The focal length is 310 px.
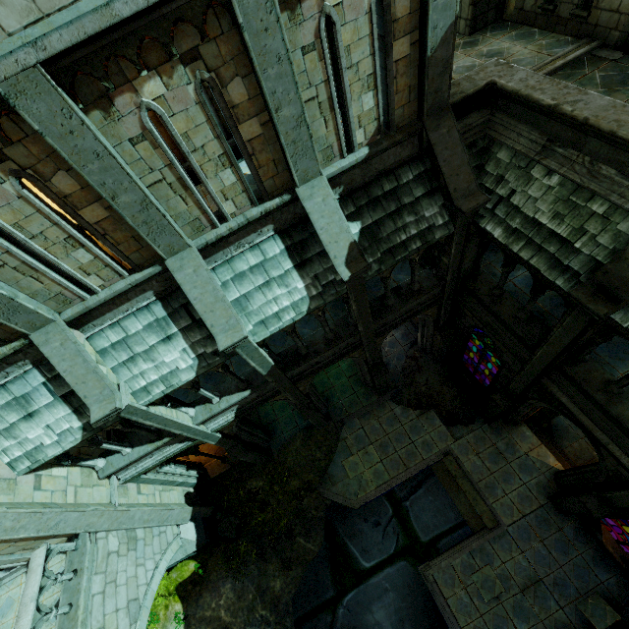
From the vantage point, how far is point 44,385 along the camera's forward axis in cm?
740

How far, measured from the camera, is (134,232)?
621 cm

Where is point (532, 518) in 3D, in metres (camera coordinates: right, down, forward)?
(7.99, 7.48, 11.54)

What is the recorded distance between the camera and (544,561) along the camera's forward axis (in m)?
10.9

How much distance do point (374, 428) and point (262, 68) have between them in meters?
13.6

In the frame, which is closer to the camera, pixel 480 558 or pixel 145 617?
pixel 145 617

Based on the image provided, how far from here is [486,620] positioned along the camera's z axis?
416 inches

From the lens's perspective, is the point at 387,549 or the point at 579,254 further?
the point at 387,549

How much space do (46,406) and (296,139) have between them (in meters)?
8.34

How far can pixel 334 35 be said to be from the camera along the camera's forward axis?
5.27 metres

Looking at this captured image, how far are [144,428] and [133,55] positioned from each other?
9.14 m

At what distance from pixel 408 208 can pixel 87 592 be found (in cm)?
1263

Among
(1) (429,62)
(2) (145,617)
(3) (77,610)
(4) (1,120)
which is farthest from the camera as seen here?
(2) (145,617)

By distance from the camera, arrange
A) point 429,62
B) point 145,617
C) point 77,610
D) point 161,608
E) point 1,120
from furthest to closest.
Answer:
point 161,608 > point 145,617 > point 77,610 > point 429,62 > point 1,120

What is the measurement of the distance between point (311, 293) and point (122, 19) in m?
5.62

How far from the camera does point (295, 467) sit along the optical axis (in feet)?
46.6

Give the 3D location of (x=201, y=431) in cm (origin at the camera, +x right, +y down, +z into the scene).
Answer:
(-367, 383, 1026)

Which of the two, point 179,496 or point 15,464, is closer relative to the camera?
point 15,464

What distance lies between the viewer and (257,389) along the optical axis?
10000mm

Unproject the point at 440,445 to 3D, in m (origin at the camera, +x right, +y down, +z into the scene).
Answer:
(5.41, 5.62, 13.47)

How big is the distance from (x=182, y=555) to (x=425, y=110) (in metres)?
16.5

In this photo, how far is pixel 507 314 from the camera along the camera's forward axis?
29.9ft

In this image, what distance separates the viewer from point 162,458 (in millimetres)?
10523
